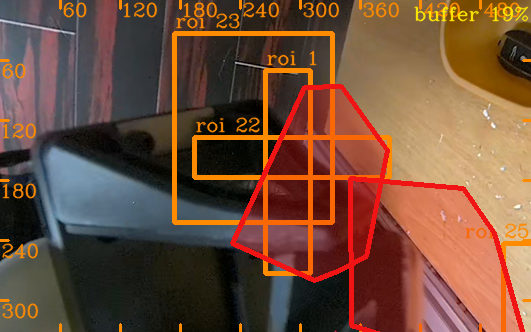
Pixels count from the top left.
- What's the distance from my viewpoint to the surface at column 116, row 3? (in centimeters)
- About 69.9 cm.
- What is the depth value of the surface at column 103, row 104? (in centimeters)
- About 75.3 cm.
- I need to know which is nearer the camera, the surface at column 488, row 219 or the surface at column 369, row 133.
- The surface at column 488, row 219.
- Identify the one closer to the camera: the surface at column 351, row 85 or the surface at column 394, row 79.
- The surface at column 394, row 79.
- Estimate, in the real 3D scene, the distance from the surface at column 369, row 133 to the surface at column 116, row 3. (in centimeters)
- About 40.7 cm.
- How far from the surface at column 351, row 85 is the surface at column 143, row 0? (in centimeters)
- About 32.9 cm.
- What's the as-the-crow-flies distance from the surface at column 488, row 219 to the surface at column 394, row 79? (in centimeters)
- About 23.3 cm.
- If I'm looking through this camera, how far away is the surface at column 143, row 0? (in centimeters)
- About 70.3 cm.
